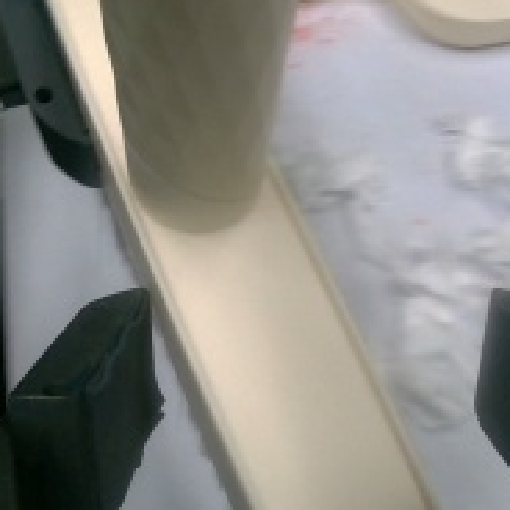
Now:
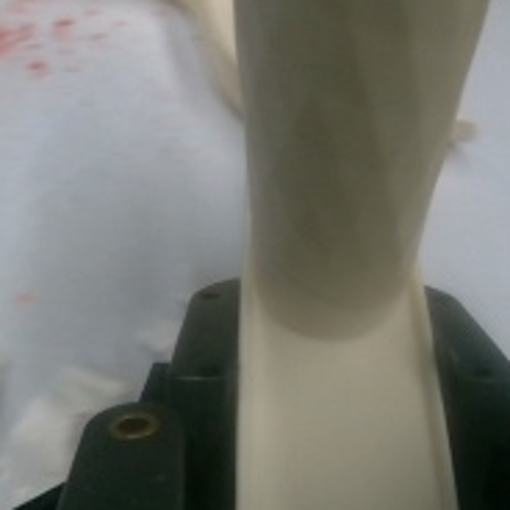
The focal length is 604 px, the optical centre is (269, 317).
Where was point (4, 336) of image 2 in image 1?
[365, 151]
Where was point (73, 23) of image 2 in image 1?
[332, 17]
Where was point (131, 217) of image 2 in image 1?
[399, 97]
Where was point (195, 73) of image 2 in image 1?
[401, 27]
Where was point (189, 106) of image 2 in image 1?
[405, 43]
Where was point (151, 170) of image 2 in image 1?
[399, 76]
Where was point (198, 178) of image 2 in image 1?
[424, 75]
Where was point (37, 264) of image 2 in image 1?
[365, 122]
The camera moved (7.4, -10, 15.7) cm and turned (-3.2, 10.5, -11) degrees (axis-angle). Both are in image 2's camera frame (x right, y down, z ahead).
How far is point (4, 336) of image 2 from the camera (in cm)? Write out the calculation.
Same point in image 1: (365, 151)
Lens distortion: small
Without the rotation = (365, 151) rotated by (3.2, -10.5, 11) degrees = (288, 128)
Shift in x = 288 - 4 = 284 px
Pixels from centre = 288 - 269 = 19 px
Depth = (focal length * move right - pixels from centre * move ahead) / shift = (604 * 7.4 - 19 * 15.7) / 284 = (4469.6 - 298.3) / 284 = 4171.3 / 284 = 14.7 cm
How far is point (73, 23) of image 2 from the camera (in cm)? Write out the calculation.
Same point in image 1: (332, 17)
Lens distortion: small
Without the rotation = (332, 17) rotated by (3.2, -10.5, 11) degrees = (282, -15)
Shift in x = 282 - 73 = 209 px
Pixels from centre = 282 - 269 = 13 px
Depth = (focal length * move right - pixels from centre * move ahead) / shift = (604 * 7.4 - 13 * 15.7) / 209 = (4469.6 - 204.1) / 209 = 4265.5 / 209 = 20.4 cm
